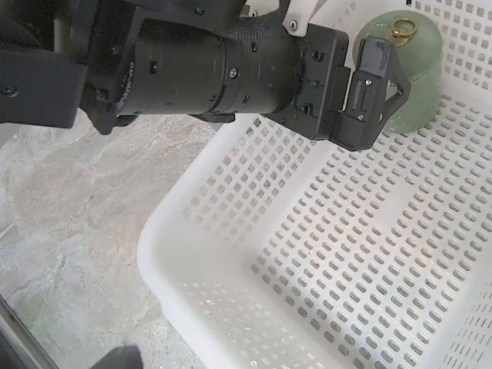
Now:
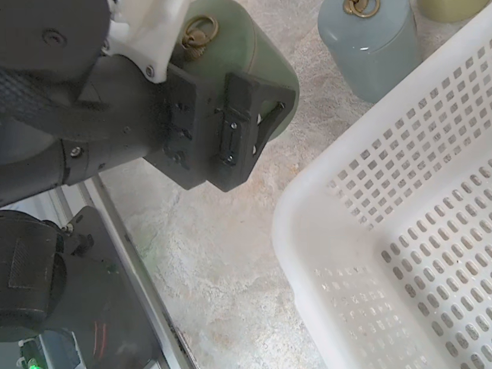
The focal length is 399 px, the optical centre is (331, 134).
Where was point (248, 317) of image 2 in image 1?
[141, 349]
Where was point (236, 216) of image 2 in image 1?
[123, 261]
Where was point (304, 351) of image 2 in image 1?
[195, 360]
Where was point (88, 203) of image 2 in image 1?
out of view
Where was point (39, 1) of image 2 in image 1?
moved
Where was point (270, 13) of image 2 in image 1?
hidden
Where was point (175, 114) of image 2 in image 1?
moved
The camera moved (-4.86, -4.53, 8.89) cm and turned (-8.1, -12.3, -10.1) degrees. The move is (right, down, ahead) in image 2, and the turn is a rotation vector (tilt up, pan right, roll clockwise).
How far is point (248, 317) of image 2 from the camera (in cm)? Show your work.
Same point in image 1: (141, 349)
Lens distortion: small, but non-square pixels can throw off triangulation
Depth ≈ 36.6 cm
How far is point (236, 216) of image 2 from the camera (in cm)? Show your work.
Same point in image 1: (123, 261)
Lens distortion: small, but non-square pixels can throw off triangulation
Depth ≈ 41.0 cm
